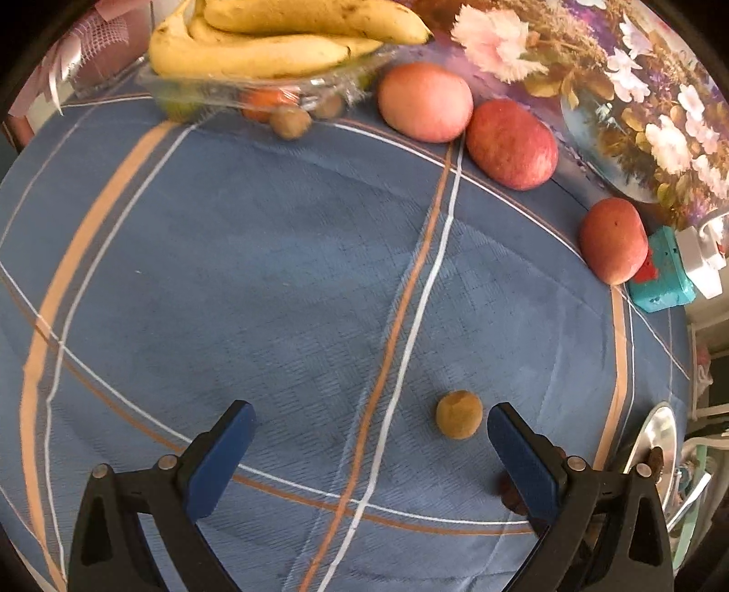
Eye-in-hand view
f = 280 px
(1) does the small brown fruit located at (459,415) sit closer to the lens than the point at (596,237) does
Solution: Yep.
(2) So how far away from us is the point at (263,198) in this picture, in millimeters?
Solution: 141mm from the camera.
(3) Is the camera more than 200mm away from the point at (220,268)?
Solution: Nope.
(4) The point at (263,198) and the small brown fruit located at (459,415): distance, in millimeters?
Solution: About 154mm, straight-line.
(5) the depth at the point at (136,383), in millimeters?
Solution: About 104mm from the camera.
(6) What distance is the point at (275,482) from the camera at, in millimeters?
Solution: I'd estimate 112mm.
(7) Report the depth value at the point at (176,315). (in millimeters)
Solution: The camera is 117mm from the point at (176,315).
